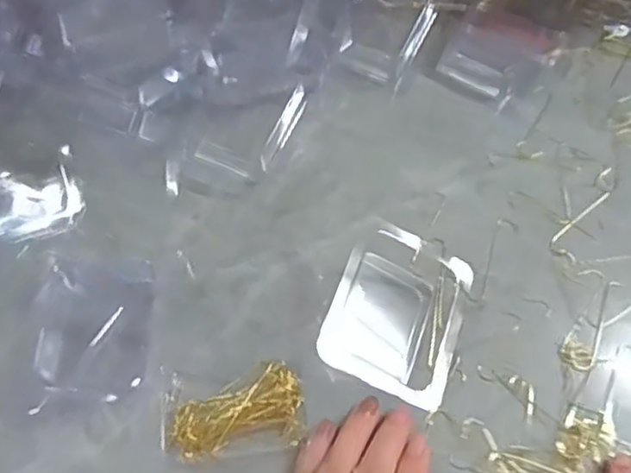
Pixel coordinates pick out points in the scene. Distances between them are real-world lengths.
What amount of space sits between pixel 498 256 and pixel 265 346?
154mm

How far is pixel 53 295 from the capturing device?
39.6cm

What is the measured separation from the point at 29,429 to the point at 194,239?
142 mm

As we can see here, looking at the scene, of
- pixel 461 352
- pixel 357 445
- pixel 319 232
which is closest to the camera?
pixel 357 445

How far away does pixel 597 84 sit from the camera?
481 millimetres

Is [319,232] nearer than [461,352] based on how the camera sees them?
No

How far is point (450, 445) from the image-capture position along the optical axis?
0.36m

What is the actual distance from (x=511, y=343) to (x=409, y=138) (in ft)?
0.53

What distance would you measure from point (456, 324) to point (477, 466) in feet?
0.25

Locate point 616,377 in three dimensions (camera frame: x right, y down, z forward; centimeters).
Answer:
(16.9, 7.9, 37.7)

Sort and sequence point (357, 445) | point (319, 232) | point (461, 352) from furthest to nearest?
point (319, 232)
point (461, 352)
point (357, 445)

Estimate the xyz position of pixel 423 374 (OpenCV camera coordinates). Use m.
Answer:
(0.061, 0.077, 0.379)

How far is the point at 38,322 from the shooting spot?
39.0 centimetres

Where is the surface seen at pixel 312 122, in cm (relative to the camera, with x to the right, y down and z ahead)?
(-0.2, -8.0, 47.5)

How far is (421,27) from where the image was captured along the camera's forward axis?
1.608ft

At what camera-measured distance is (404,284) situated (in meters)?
0.41

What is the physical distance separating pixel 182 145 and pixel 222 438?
215 mm

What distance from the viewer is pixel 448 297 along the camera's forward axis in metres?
0.39

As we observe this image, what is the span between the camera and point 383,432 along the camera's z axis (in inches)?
13.86

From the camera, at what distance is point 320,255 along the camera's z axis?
1.370 feet

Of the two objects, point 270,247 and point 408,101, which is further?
point 408,101

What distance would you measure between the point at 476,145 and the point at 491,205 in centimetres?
4.9

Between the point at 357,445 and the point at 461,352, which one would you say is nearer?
the point at 357,445
